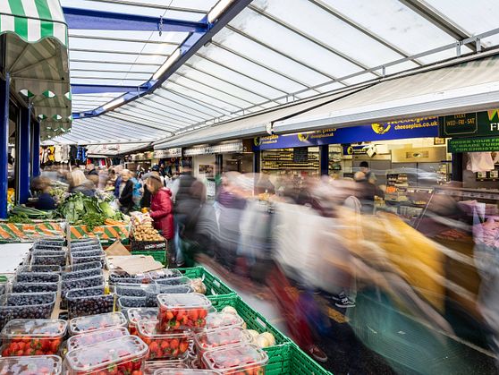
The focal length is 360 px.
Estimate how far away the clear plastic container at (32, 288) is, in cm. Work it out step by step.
Endpoints: (11, 287), (58, 287)
Real size ≈ 26.0 cm
Size in pixels = 58 - 11 = 47 px
Depth = focal length * real size / size in pixels = 360 * 26.0 / 47 = 199.1 cm
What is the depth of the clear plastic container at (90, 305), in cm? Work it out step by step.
Endpoints: (66, 308), (114, 304)
Real size ≈ 24.5 cm
Size in pixels = sqrt((114 - 66)^2 + (308 - 304)^2) = 48 px
Depth = focal length * real size / size in pixels = 360 * 24.5 / 48 = 183.8 cm
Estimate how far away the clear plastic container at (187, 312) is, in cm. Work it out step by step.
Endpoints: (157, 307), (211, 307)
Real size ≈ 25.2 cm
Size in pixels = 211 - 157 = 54 px
Depth = focal length * real size / size in pixels = 360 * 25.2 / 54 = 168.0 cm
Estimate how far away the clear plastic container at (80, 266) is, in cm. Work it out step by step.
Endpoints: (63, 268), (102, 264)
Real size ≈ 27.7 cm
Size in pixels = sqrt((102 - 63)^2 + (268 - 264)^2) = 39 px
Depth = focal length * real size / size in pixels = 360 * 27.7 / 39 = 255.7 cm
